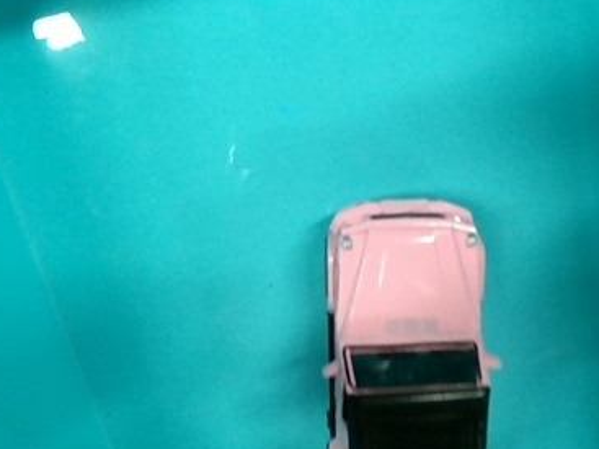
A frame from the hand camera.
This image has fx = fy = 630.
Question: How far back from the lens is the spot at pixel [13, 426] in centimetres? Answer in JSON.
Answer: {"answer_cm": 19.2}

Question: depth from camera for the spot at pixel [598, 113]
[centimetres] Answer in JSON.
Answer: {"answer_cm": 21.4}

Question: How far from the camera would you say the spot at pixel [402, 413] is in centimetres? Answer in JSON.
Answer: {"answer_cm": 18.3}

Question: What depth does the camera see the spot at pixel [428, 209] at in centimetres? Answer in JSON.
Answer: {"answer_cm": 20.9}

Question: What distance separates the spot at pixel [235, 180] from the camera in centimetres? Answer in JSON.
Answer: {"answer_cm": 22.1}

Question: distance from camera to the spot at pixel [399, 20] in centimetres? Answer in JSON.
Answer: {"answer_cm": 21.0}

